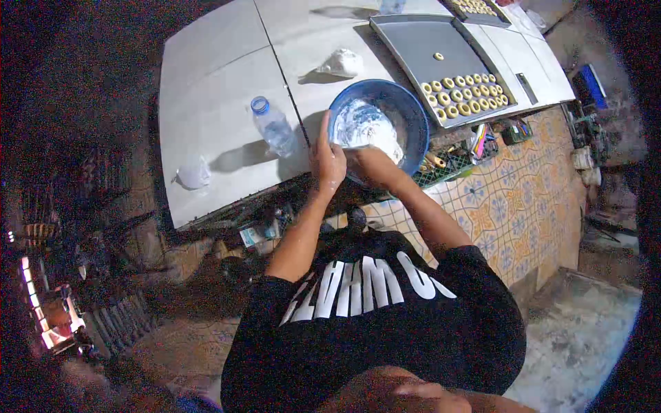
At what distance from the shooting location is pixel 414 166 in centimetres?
54.6

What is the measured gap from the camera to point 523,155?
1396 mm

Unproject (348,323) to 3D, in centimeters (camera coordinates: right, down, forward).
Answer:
(2.4, 15.7, 25.8)

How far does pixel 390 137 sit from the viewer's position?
1.731 feet

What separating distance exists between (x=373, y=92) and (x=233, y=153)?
0.43 m

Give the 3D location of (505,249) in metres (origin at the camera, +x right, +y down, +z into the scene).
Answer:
(1.631, 0.391, 1.437)

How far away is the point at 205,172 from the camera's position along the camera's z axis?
52.3 cm

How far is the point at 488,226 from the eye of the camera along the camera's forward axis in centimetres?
145.1

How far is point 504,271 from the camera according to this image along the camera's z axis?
1461mm

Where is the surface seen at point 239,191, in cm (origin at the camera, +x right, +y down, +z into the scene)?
(-25.5, -4.5, 55.5)

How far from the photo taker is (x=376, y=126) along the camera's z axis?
1.699 ft

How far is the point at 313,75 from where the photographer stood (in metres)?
0.55

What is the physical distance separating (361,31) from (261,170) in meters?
0.56

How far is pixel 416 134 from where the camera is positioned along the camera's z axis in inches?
20.67
